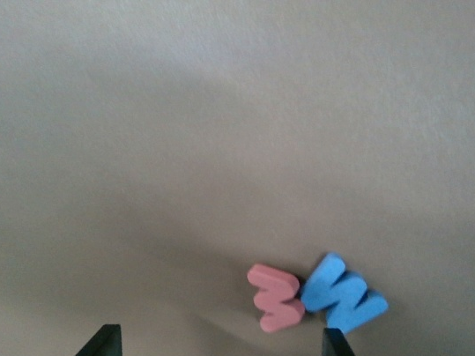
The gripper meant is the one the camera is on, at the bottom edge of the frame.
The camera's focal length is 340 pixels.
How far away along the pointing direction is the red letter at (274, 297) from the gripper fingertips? 0.011 m
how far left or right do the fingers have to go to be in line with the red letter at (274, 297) 0.026 m right
